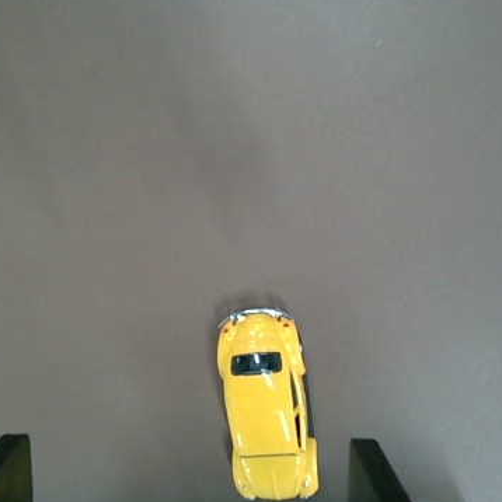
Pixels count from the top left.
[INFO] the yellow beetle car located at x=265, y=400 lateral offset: 3 cm to the right.
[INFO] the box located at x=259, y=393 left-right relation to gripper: Not visible.
